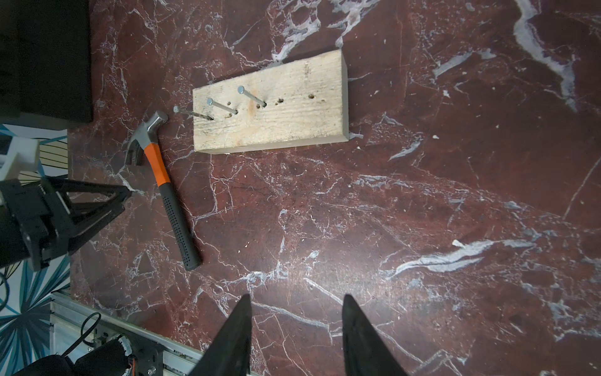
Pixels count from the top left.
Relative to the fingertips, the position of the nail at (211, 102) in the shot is higher.
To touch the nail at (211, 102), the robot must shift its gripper 10.1 centimeters to the left, 5.8 centimeters up and 20.0 centimeters forward.
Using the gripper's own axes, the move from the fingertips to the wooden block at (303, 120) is 0.7 centimeters to the right, 4.4 centimeters up and 16.9 centimeters forward.
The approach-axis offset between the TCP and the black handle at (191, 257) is 18.3 centimeters.
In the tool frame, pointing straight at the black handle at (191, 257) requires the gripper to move down.
